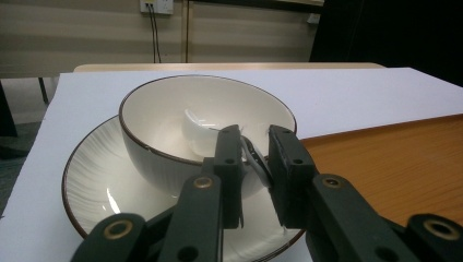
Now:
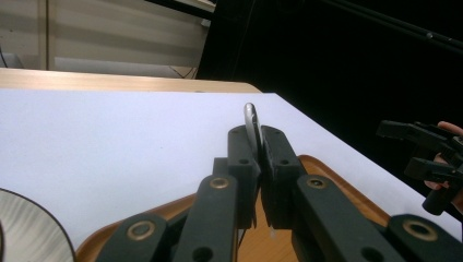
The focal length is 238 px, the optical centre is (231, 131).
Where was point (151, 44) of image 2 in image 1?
[262, 49]
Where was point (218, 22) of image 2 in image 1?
[328, 14]
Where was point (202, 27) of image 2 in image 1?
[309, 25]
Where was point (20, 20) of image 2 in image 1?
[171, 46]
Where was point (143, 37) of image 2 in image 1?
[255, 44]
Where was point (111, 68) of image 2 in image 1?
hidden
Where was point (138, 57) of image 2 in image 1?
[251, 62]
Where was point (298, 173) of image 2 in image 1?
on the gripper
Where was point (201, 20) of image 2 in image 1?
[308, 17]
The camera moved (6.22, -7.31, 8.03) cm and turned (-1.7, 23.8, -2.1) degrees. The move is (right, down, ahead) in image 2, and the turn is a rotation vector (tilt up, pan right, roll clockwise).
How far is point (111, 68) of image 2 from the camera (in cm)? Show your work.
In image 1: hidden, so can't triangulate
Depth by eye: about 143.7 cm
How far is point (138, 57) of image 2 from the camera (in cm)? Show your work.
In image 1: (251, 62)
Lens distortion: small
Corrected for the turn = (251, 62) rotated by (1.7, -23.8, 2.1) degrees = (152, 49)
Disparity in x = 152 - 138 = 14 px
Pixels from centre = 152 - 231 = -79 px
Depth = (focal length * move right - pixels from centre * move ahead) / disparity = (238 * 6.22 - (-79) * 8.03) / 14 = (1480.36 - (-634.37)) / 14 = 2114.73 / 14 = 151.1 cm
